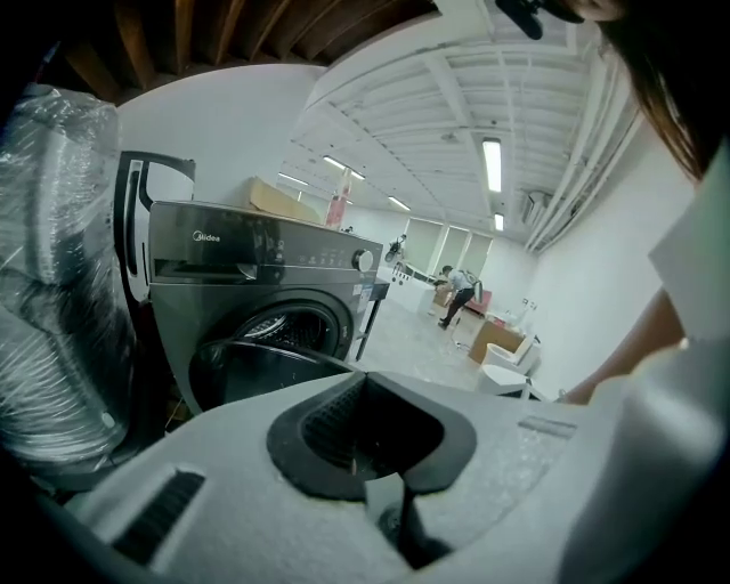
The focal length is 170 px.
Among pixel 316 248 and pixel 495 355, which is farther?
pixel 495 355

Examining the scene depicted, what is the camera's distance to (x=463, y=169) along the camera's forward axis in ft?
7.90

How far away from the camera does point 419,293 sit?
11.215ft

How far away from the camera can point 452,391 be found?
7.8cm

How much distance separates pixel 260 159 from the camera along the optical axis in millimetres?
1178

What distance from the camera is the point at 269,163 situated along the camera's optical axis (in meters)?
1.26

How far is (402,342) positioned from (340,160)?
411.8cm

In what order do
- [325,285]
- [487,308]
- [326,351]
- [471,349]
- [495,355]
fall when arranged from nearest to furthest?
[325,285] < [326,351] < [495,355] < [471,349] < [487,308]

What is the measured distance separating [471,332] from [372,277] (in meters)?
3.64

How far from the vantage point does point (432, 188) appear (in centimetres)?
372.7

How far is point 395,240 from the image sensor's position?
207.55 inches

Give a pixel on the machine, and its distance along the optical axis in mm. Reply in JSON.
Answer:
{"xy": [262, 297], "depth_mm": 330}

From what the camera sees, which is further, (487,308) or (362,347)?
(487,308)

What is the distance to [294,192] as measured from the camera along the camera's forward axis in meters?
4.62

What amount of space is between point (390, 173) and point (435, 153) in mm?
1530

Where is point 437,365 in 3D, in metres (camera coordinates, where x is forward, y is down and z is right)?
(1.916, 0.963, 0.884)

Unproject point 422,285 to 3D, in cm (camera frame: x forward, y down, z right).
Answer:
(350.4, -3.1, 120.1)

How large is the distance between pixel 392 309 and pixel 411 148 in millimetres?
2957
